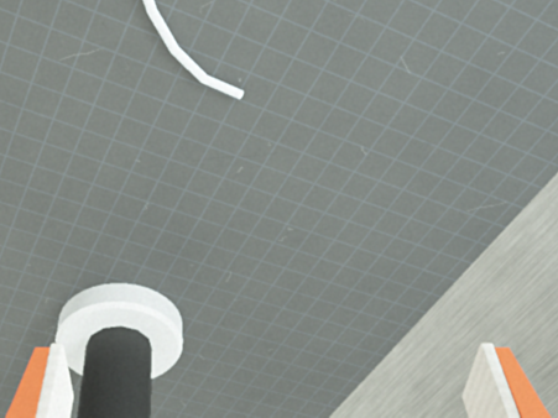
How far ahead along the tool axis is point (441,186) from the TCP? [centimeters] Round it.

29 cm

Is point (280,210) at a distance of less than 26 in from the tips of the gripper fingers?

Yes

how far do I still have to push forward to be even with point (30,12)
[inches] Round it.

11 in

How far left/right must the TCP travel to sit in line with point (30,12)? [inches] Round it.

4 in left

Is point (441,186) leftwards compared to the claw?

No

